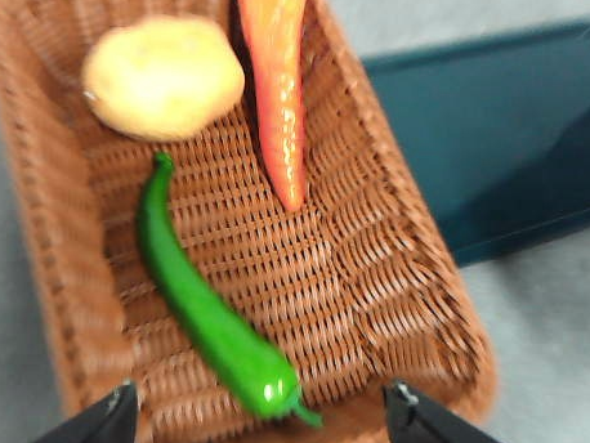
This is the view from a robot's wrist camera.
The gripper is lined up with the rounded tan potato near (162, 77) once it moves 5 centimetres to the left and 7 centimetres up.
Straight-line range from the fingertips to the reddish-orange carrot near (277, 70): 25 centimetres.
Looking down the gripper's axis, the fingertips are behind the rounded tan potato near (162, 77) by 21 centimetres.
